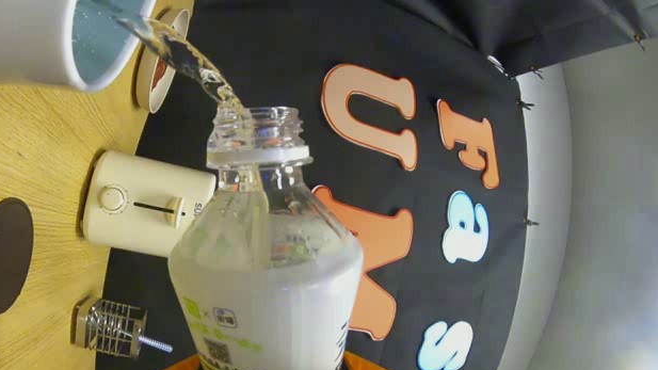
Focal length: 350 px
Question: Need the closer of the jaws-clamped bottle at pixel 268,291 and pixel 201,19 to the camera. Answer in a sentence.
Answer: The jaws-clamped bottle at pixel 268,291 is nearer.

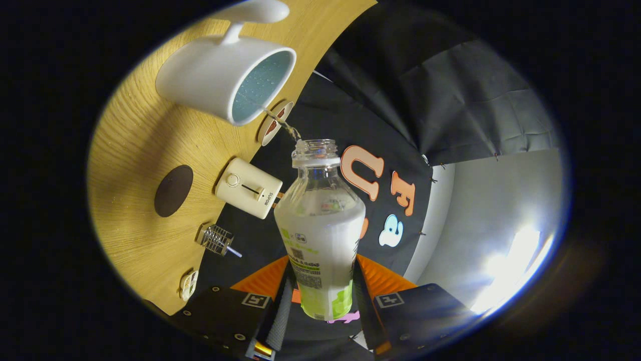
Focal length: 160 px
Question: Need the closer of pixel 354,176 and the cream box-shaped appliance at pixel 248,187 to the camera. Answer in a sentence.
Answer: The cream box-shaped appliance at pixel 248,187 is nearer.

